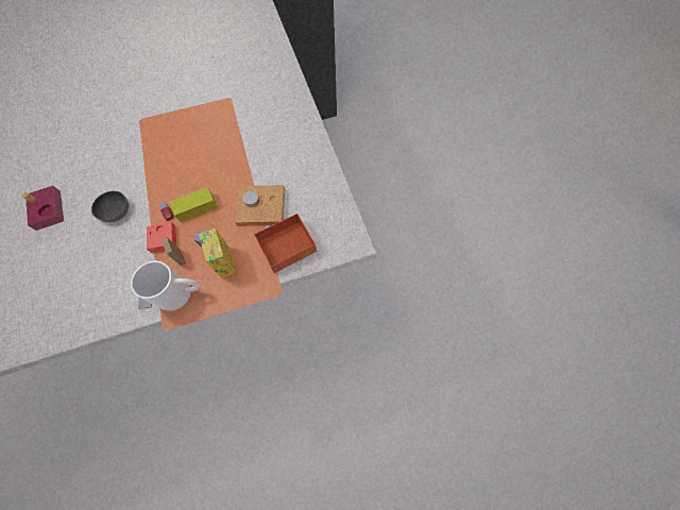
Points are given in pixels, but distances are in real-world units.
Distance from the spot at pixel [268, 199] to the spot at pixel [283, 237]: 0.11 meters
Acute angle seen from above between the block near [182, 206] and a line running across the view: 26°
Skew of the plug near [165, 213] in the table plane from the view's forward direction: 30°
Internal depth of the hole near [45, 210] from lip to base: 0.01 meters
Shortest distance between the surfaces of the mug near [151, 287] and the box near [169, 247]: 0.03 meters
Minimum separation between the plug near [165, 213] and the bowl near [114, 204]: 0.07 meters
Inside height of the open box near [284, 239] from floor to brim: 0.04 meters
